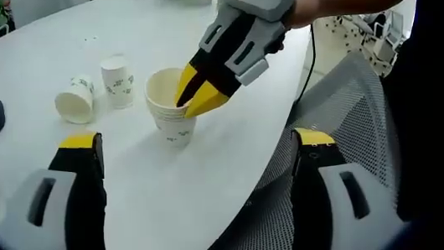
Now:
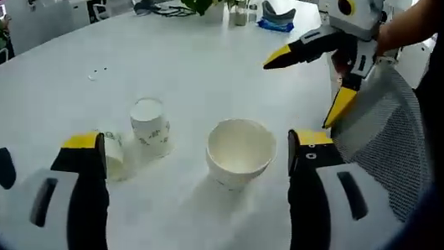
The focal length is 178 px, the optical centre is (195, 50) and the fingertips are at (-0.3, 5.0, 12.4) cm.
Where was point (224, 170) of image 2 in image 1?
[156, 106]
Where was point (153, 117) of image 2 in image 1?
[118, 67]
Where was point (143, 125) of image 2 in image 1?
[109, 74]
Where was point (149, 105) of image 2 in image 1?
[118, 59]
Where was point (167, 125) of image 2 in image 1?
[130, 78]
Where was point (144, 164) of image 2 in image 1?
[109, 112]
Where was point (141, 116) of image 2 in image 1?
[108, 66]
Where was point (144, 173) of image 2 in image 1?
[107, 118]
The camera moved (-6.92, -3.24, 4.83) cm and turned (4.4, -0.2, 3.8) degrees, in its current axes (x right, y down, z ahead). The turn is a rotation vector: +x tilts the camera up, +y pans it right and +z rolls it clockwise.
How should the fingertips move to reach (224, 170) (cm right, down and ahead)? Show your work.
Same point in image 1: (156, 106)
Lens distortion: too large to triangulate
Depth ~ 13.6 cm
Right of the camera ~ 2.7 cm
Down from the camera ~ 11.1 cm
Offset = (right, down, depth) - fingertips = (2.7, 11.1, 13.6) - (-0.3, 5.0, 12.4) = (3.0, 6.1, 1.2) cm
Between the fingers? no
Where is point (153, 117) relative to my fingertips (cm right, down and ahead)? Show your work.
Same point in image 1: (118, 67)
Lens distortion: too large to triangulate
Depth ~ 22.5 cm
Right of the camera ~ -5.7 cm
Down from the camera ~ 9.0 cm
Offset = (right, down, depth) - fingertips = (-5.7, 9.0, 22.5) - (-0.3, 5.0, 12.4) = (-5.4, 4.0, 10.1) cm
Between the fingers? no
